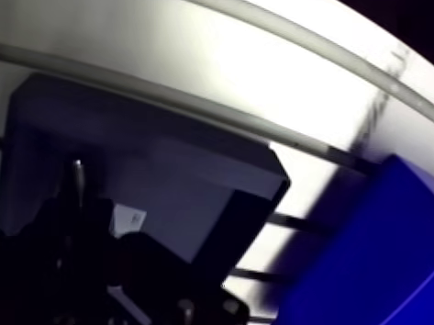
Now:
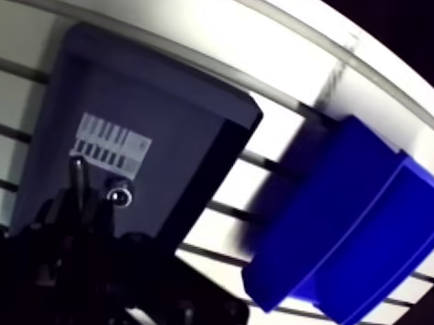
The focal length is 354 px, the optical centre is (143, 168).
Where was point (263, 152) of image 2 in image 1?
[285, 210]
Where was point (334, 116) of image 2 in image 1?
[373, 158]
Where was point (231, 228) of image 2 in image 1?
[249, 289]
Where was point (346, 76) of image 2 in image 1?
[389, 109]
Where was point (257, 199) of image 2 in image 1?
[279, 260]
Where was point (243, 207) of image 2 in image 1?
[262, 268]
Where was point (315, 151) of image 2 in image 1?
[348, 201]
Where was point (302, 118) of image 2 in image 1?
[333, 165]
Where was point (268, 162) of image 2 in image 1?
[291, 219]
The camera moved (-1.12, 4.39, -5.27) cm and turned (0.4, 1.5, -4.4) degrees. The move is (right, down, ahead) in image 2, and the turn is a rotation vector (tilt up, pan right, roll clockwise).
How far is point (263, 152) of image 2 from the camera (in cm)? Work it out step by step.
In image 1: (285, 210)
Lens distortion: too large to triangulate
Depth by eye ~ 24.9 cm
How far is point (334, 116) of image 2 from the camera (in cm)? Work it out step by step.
In image 1: (373, 158)
Lens distortion: too large to triangulate
Depth by eye ~ 22.9 cm
